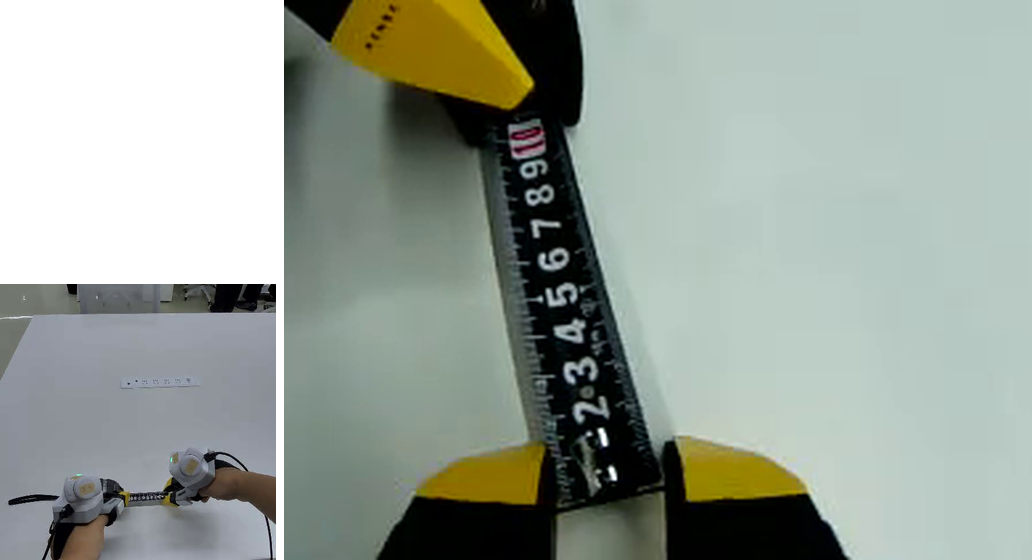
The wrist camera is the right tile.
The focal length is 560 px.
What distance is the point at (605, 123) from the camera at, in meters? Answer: About 0.175 m.
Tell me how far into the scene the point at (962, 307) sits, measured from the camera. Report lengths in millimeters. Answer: About 154 mm.
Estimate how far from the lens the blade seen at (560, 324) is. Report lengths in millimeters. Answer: About 131 mm.
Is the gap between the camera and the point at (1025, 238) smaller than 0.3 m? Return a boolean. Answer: True
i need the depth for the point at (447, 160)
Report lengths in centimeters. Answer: About 16.8 cm.
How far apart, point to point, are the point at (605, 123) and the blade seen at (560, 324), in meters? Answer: About 0.075 m.
